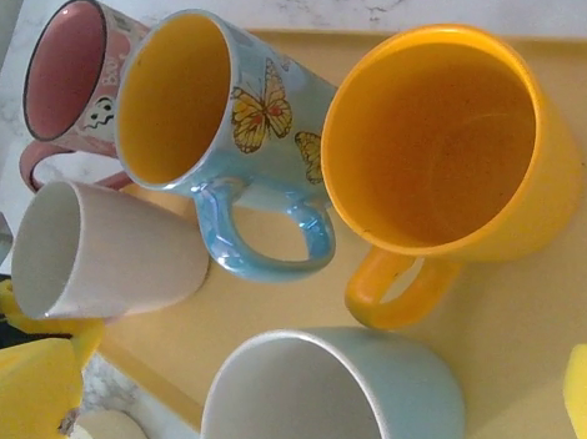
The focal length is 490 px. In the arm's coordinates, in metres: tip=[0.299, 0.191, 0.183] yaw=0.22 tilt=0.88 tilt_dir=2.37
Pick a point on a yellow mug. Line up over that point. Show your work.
Yellow mug: pixel (445, 149)
Going straight down, the gripper lands at: (521, 336)
Gap right in the picture ≈ -0.027 m
Gap up in the picture ≈ 0.092 m
Picture right, in the arm's axes = (cos(yaw), sin(yaw)) = (cos(0.22), sin(0.22)) = (0.976, 0.218)
Picture up, in the arm's axes = (-sin(yaw), cos(yaw)) = (-0.218, 0.976)
Move = gap right · picture right + gap up · picture up = -0.027 · (0.976, 0.218) + 0.092 · (-0.218, 0.976) = (-0.046, 0.084) m
Goal = tip + move = (0.299, 0.191) + (-0.046, 0.084) = (0.253, 0.275) m
Distance to move = √((-0.046)² + 0.084²) = 0.096 m
Already lined up (within 0.02 m)? 0.096 ≥ 0.02, so no
